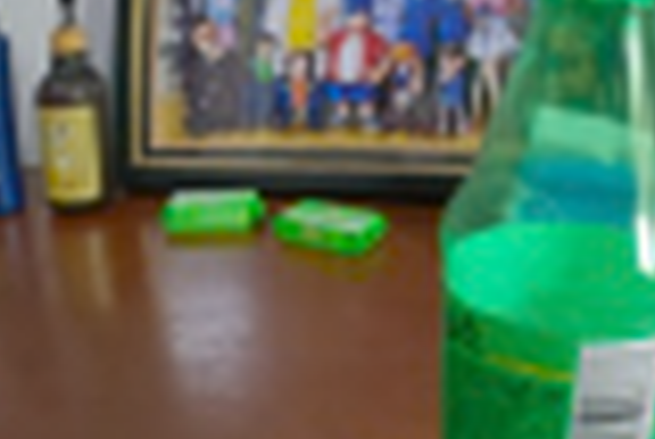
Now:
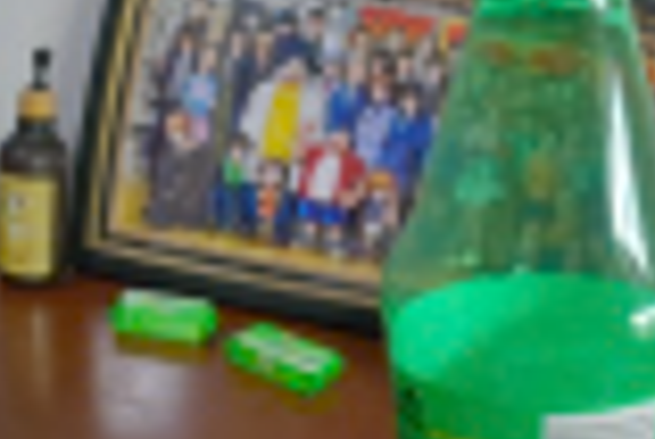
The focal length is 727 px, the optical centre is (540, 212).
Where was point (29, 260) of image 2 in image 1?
[78, 186]
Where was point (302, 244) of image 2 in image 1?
[337, 124]
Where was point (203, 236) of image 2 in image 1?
[241, 134]
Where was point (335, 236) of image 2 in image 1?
[367, 112]
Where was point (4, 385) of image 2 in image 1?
[65, 293]
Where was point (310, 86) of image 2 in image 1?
out of view
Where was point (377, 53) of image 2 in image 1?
out of view
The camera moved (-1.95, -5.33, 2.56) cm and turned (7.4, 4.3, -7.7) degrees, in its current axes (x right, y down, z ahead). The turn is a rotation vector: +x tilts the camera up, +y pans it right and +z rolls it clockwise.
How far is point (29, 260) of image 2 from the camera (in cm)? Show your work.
Same point in image 1: (78, 186)
Lens distortion: too large to triangulate
Depth ≈ 51.2 cm
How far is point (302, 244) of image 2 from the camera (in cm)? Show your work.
Same point in image 1: (337, 124)
Lens distortion: too large to triangulate
Depth ≈ 62.3 cm
